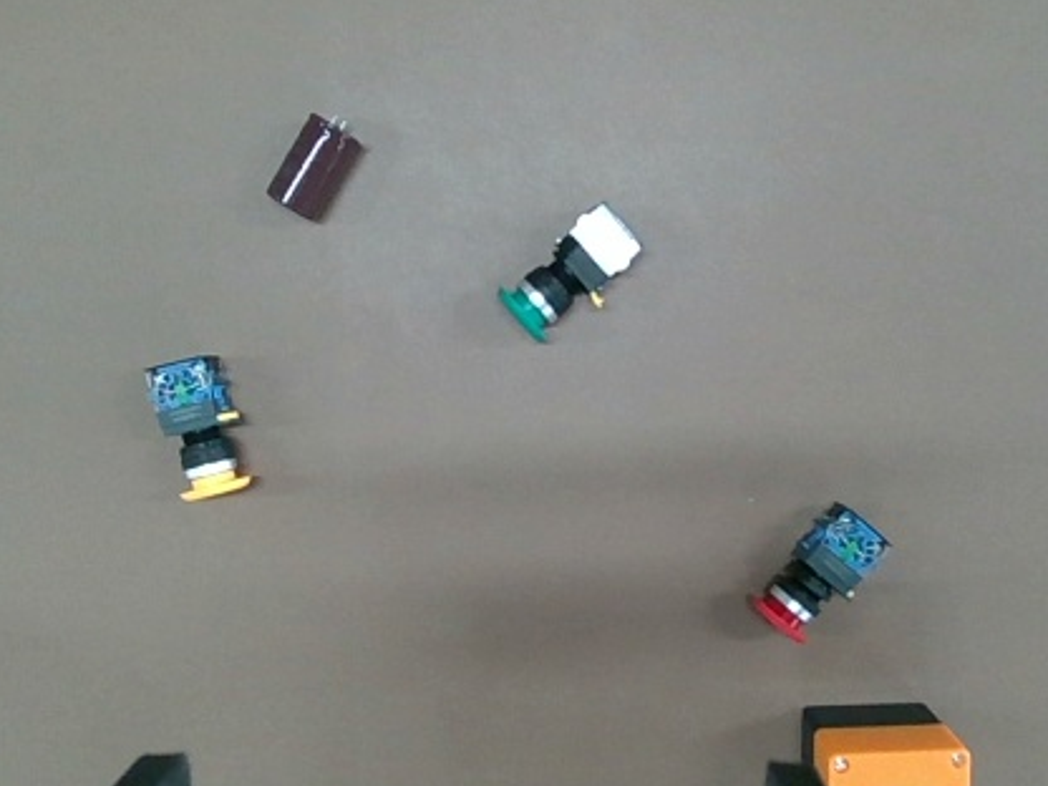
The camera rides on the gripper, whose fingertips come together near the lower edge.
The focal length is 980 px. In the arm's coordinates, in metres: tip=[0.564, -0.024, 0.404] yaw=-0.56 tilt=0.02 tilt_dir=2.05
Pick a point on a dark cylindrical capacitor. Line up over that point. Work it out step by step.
Dark cylindrical capacitor: at (311, 172)
Going straight down, the gripper lands at: (540, 457)
Gap right in the picture ≈ -0.121 m
Gap up in the picture ≈ 0.160 m
Picture right, in the arm's axes = (cos(yaw), sin(yaw)) = (cos(-0.56), sin(-0.56)) = (0.847, -0.531)
Picture up, in the arm's axes = (-sin(yaw), cos(yaw)) = (0.531, 0.847)
Move = gap right × picture right + gap up × picture up = -0.121 × (0.847, -0.531) + 0.160 × (0.531, 0.847) = (-0.018, 0.200) m
Target = tip + move = (0.564, -0.024) + (-0.018, 0.200) = (0.546, 0.176) m
Length of the move = √((-0.018)² + 0.200²) = 0.201 m
Already lined up (within 0.02 m)? 0.201 ≥ 0.02, so no
